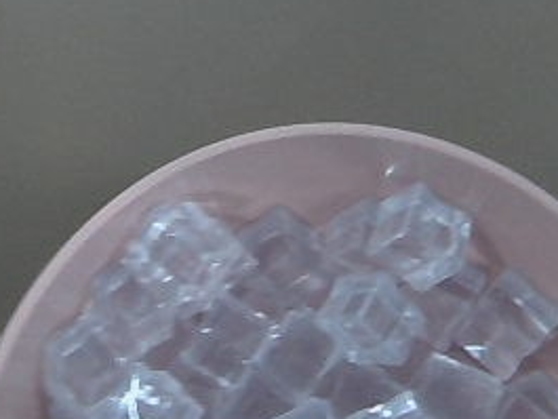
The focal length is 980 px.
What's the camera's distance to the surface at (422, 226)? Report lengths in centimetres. 29.4 cm.
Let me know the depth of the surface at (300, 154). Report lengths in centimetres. It's about 27.3 cm away.
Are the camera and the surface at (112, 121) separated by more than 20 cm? Yep.
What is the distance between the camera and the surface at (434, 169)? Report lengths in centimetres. 29.1 cm or so.
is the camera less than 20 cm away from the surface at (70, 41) Nope.
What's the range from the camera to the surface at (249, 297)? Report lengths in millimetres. Depth: 302 mm.
